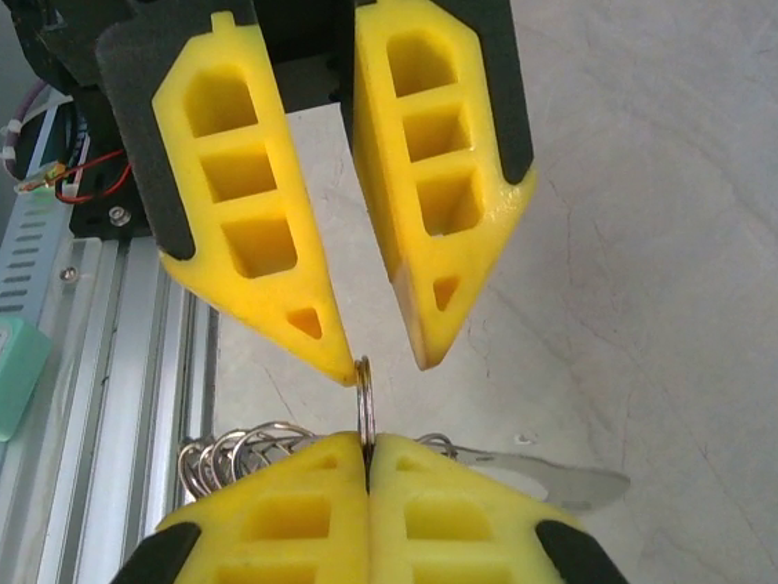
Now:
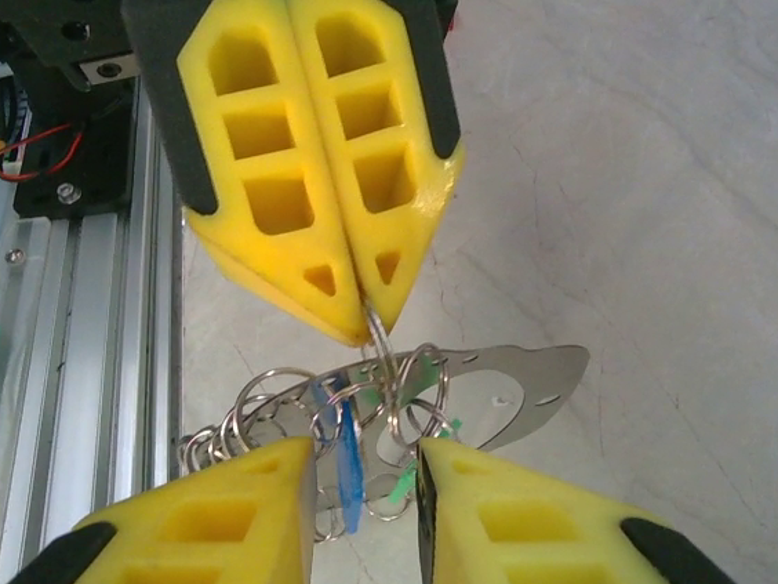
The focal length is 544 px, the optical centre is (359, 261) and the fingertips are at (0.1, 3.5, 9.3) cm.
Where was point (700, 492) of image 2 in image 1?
[725, 547]
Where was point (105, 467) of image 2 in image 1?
[141, 478]
